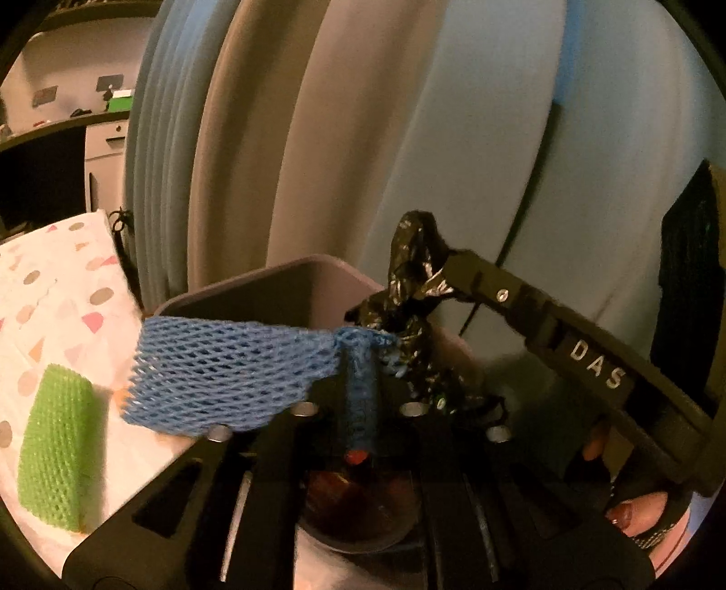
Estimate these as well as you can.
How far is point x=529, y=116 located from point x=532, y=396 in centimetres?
About 25.5 centimetres.
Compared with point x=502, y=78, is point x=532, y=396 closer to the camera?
No.
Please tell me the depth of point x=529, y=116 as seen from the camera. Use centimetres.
About 16.5 centimetres.
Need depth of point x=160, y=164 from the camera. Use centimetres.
About 42.0 centimetres.
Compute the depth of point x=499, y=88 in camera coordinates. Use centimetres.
About 16.8 centimetres.
